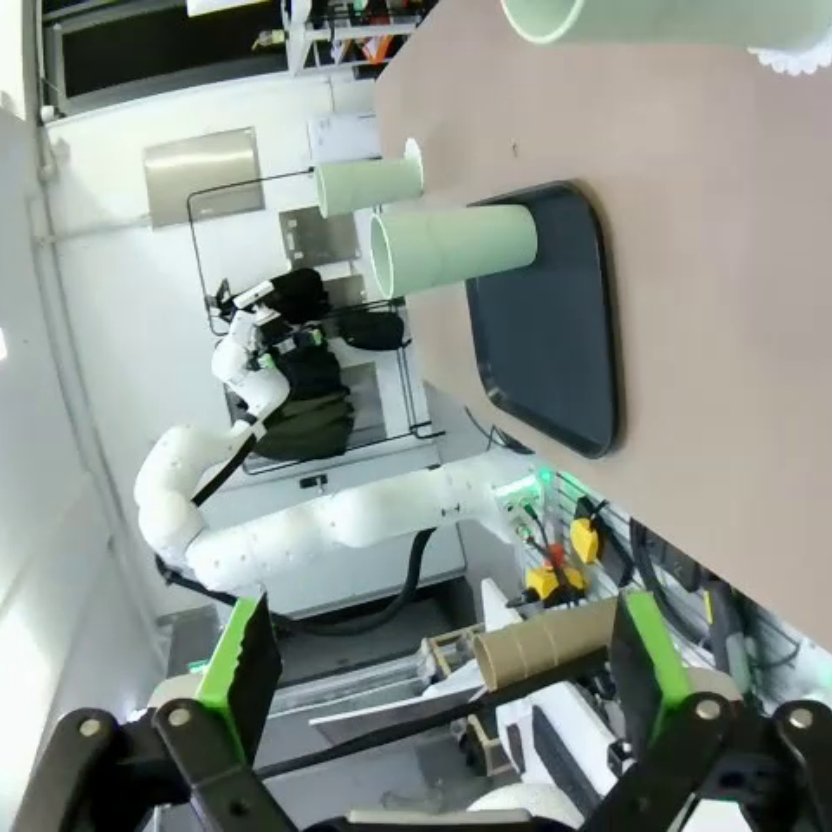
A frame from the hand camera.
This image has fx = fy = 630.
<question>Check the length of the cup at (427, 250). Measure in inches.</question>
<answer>6.8 inches</answer>
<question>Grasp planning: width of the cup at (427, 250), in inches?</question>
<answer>2.8 inches</answer>
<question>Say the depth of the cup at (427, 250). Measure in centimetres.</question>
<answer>57.4 centimetres</answer>
